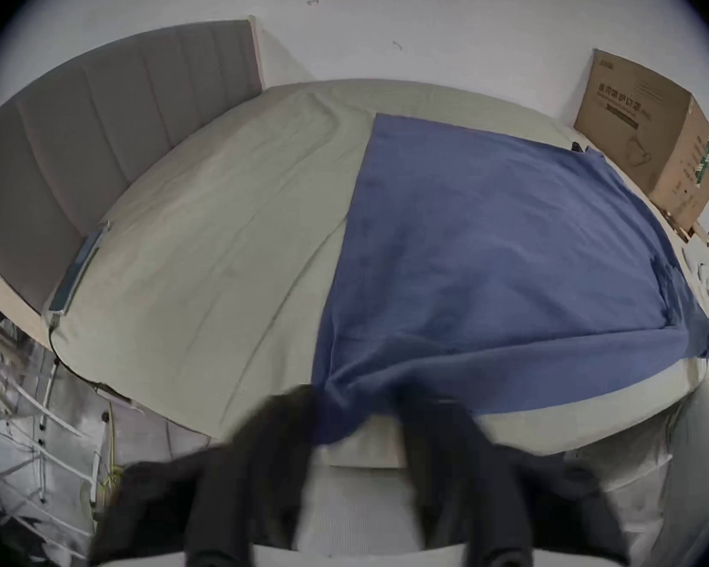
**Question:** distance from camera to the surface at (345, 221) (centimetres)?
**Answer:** 22.6 centimetres

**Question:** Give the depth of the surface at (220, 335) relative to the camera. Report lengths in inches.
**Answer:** 6.4 inches

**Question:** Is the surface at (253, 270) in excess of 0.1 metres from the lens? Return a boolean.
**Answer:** true

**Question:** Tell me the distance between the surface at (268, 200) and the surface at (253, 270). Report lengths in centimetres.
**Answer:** 10.1 centimetres

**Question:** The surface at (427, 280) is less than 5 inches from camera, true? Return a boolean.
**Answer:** false

